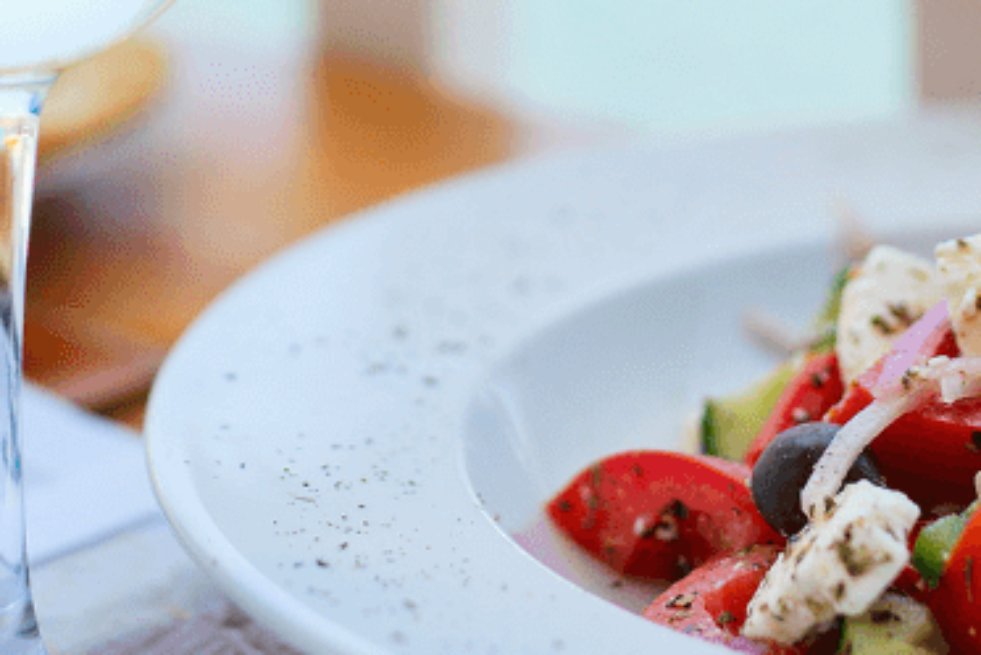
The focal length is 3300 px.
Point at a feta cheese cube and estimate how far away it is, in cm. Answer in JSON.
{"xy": [835, 564], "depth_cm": 46.4}
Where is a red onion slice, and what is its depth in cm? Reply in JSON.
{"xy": [911, 398], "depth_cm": 50.7}
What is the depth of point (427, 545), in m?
0.492
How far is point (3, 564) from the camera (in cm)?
48.1
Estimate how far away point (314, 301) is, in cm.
58.7
